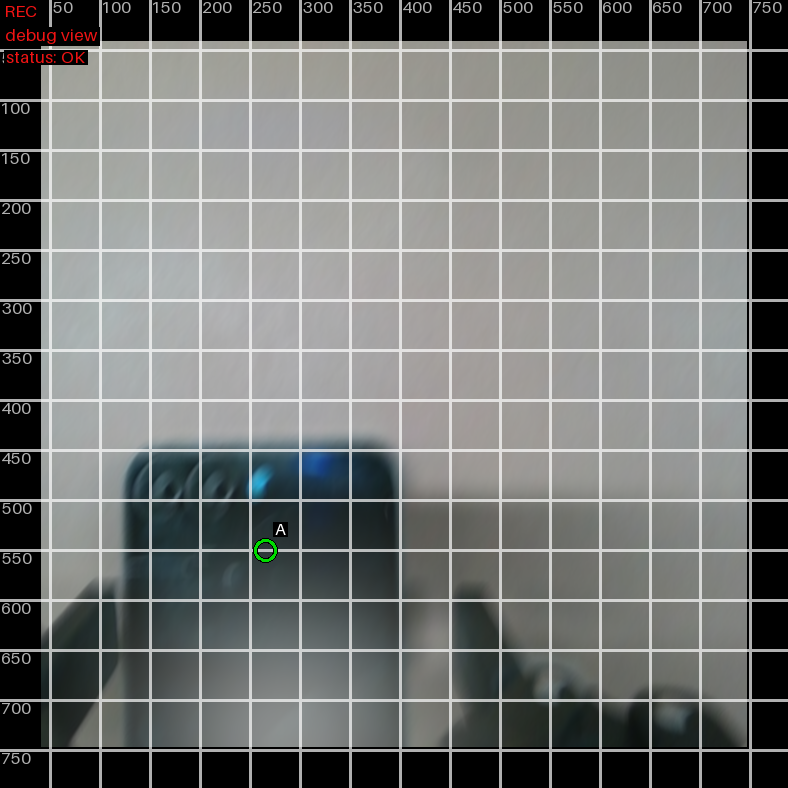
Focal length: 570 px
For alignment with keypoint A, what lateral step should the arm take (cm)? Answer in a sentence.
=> The lateral shift required before the jaws line up with keypoint A is 0.6 centimeters to the left.
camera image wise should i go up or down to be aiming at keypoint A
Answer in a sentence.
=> In the camera picture, the vertical way to aim at keypoint A is up.
